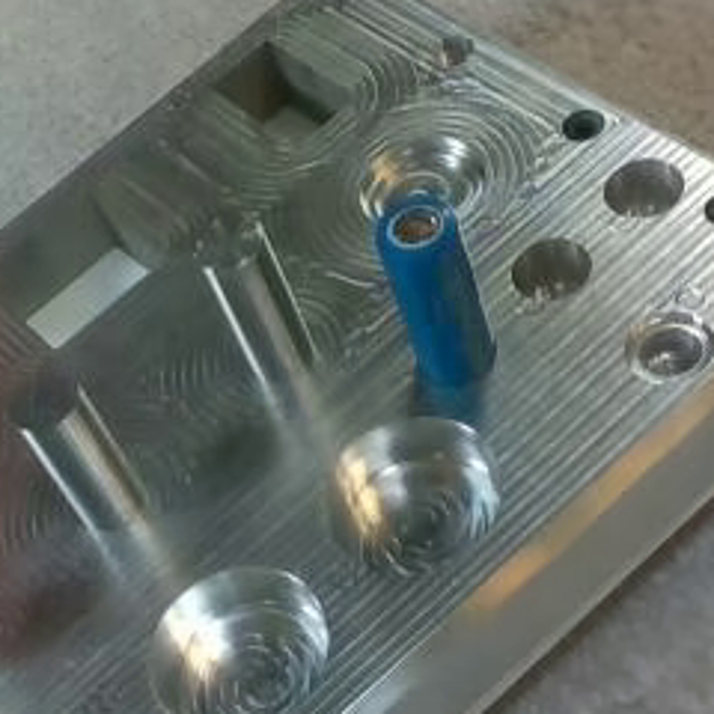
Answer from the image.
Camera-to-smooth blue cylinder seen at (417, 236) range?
15.4 in.
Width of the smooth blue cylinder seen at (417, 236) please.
0.7 in.
